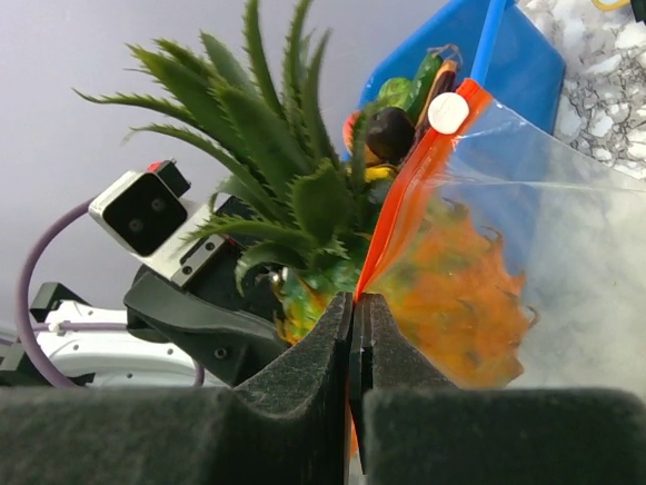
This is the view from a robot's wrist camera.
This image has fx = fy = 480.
Q1. what depth is point 408,145 at
A) 56.5cm B) 34.8cm
A1. A) 56.5cm

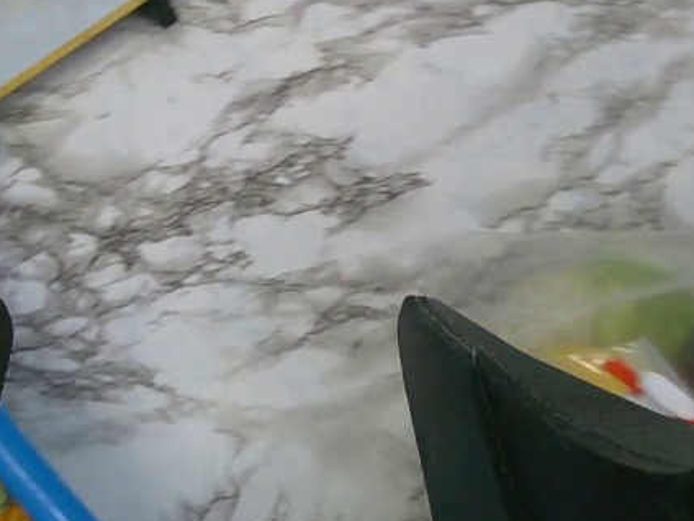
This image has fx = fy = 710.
Q2. what depth is point 211,300 at
A) 19.8cm B) 41.8cm
A2. B) 41.8cm

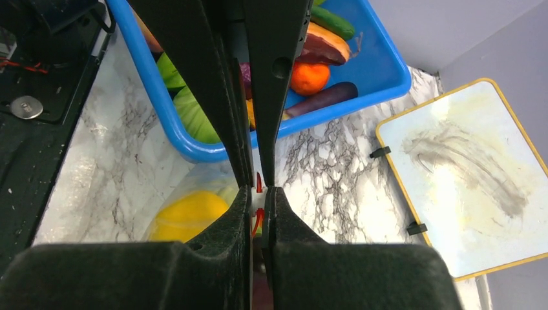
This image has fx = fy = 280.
Q3. what depth is point 506,186 at
A) 15.2cm B) 8.8cm C) 45.2cm D) 26.2cm
A3. C) 45.2cm

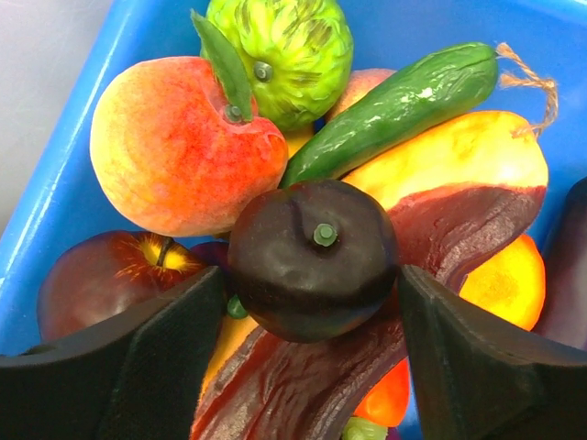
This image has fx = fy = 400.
Q4. what depth is point 255,44 at
A) 7.8cm B) 17.0cm
A4. B) 17.0cm

